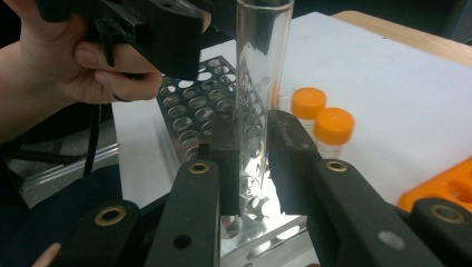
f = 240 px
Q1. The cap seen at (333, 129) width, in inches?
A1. Approximately 0.7 in

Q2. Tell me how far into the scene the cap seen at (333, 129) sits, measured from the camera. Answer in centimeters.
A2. Approximately 12.8 cm

